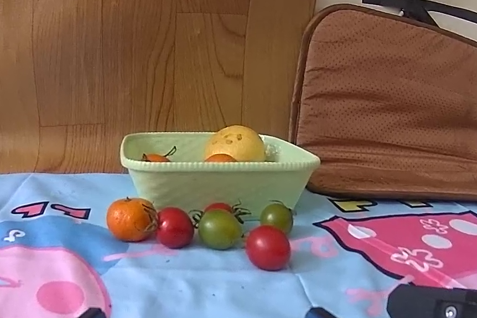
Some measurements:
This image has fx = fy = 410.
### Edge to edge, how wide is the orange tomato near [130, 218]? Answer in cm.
4 cm

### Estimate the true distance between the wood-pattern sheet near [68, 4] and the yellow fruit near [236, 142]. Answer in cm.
27 cm

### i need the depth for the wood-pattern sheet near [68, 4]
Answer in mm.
429 mm

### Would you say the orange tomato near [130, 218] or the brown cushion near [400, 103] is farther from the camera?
the brown cushion

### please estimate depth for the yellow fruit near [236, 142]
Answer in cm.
42 cm

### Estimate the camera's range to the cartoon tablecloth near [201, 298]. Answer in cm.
24 cm

